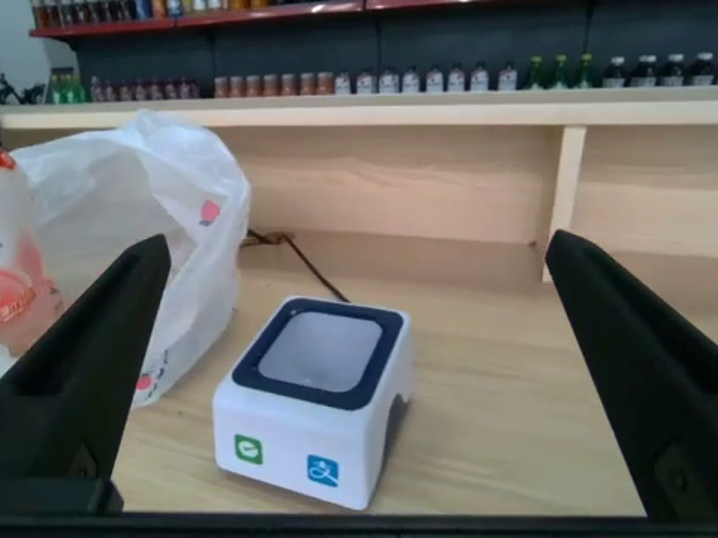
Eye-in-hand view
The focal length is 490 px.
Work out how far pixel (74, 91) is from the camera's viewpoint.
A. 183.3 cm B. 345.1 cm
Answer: A.
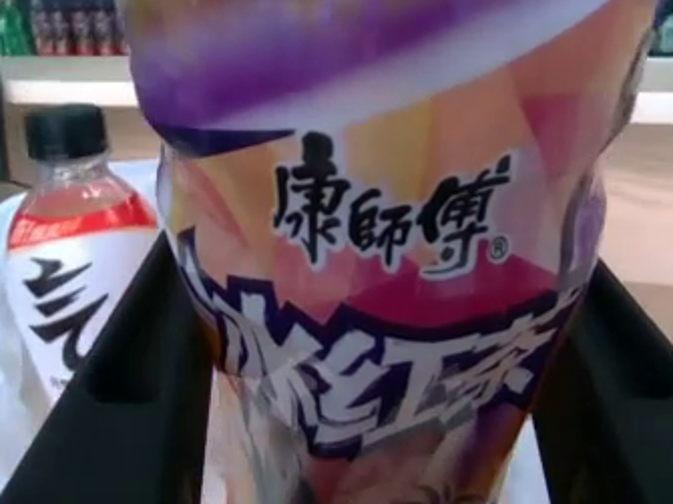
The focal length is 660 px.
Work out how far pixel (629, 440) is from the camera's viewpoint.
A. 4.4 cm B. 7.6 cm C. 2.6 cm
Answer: B.
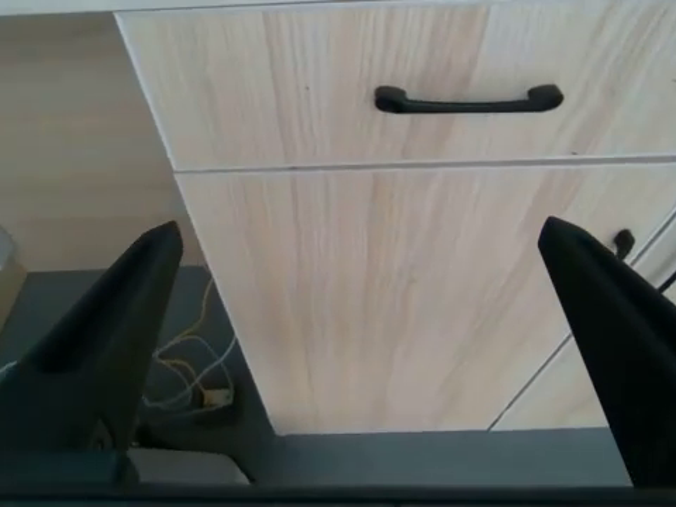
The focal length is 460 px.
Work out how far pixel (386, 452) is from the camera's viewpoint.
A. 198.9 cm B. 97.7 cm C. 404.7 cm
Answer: B.
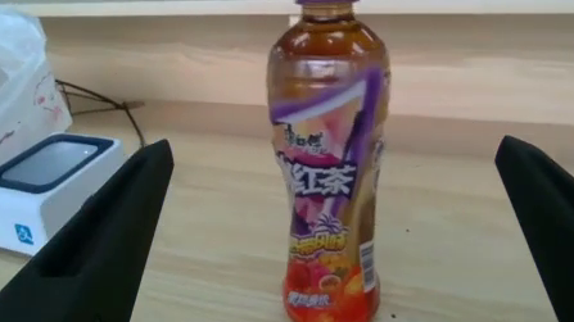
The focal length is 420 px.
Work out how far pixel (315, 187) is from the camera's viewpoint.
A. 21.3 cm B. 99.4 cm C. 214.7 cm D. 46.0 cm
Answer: A.
